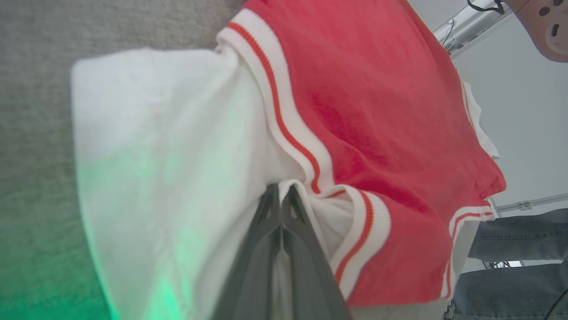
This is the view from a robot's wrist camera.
What's the camera's distance to the point at (130, 40)?
[A] 1.7 centimetres
[B] 0.9 centimetres
[C] 6.4 centimetres
[D] 3.3 centimetres
Answer:
[C]
30 centimetres — is the point at (492, 232) closer than that to the camera?
[A] No
[B] Yes
Answer:
[A]
Find the distance between the point at (170, 19) and the point at (492, 232).
[A] 105.8 centimetres
[B] 57.0 centimetres
Answer:
[A]
depth of the point at (128, 45)
[A] 3.6 centimetres
[B] 2.0 centimetres
[C] 1.2 centimetres
[D] 6.4 centimetres
Answer:
[D]
